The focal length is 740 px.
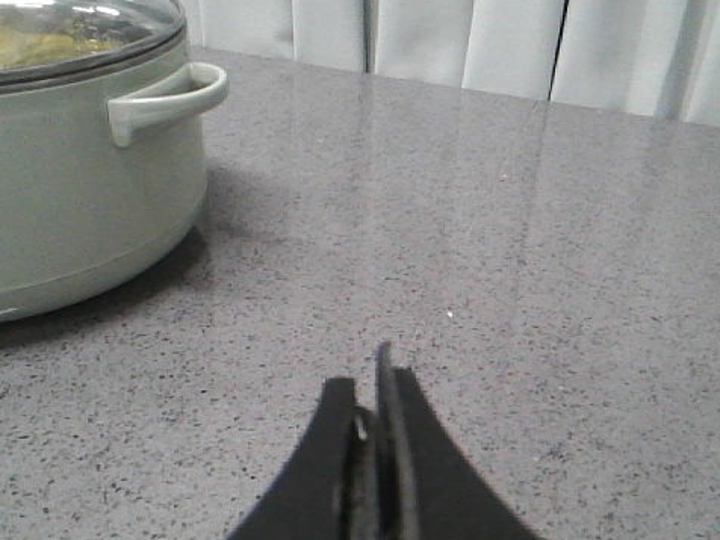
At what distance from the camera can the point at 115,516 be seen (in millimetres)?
302

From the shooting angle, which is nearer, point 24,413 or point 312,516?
point 312,516

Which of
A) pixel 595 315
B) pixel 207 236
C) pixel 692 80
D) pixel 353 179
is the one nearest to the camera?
pixel 595 315

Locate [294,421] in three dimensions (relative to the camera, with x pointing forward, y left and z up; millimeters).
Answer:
(349, 30, -70)

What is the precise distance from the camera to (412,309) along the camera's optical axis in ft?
1.400

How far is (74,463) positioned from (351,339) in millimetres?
147

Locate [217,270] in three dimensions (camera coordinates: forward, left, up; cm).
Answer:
(45.2, 8.7, 0.0)

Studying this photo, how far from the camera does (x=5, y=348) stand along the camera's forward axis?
38.3cm

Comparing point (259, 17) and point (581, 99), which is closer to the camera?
point (581, 99)

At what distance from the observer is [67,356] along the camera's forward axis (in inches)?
14.98

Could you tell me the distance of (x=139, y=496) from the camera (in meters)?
0.310

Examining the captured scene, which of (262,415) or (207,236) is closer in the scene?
(262,415)

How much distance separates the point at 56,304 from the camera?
15.29 inches

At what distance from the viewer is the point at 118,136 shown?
362 mm

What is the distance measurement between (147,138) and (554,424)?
0.804 feet

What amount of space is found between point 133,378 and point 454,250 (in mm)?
218

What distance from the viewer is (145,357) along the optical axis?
0.381 m

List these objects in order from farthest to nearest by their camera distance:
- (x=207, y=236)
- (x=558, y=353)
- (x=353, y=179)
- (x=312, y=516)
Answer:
(x=353, y=179) → (x=207, y=236) → (x=558, y=353) → (x=312, y=516)

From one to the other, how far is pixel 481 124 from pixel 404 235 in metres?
0.225

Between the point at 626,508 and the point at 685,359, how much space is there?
118 mm

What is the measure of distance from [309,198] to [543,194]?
7.00 inches

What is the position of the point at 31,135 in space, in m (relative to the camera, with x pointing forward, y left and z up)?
(0.337, 0.149, 0.061)

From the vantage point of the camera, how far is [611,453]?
0.342m
